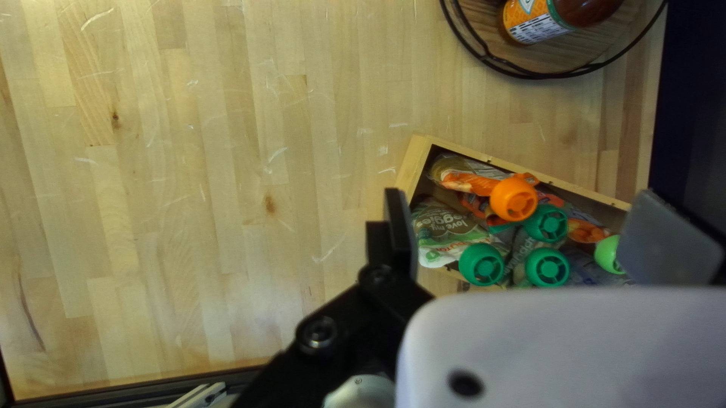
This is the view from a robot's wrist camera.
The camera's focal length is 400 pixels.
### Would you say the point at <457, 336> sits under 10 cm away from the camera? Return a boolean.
True

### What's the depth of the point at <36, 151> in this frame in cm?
39.3

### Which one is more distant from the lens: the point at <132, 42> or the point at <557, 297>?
point at <132, 42>

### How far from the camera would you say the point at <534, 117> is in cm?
45.5

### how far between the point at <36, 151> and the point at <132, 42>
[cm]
14.6

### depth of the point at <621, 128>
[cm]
47.2

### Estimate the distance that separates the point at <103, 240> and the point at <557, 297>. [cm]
45.6

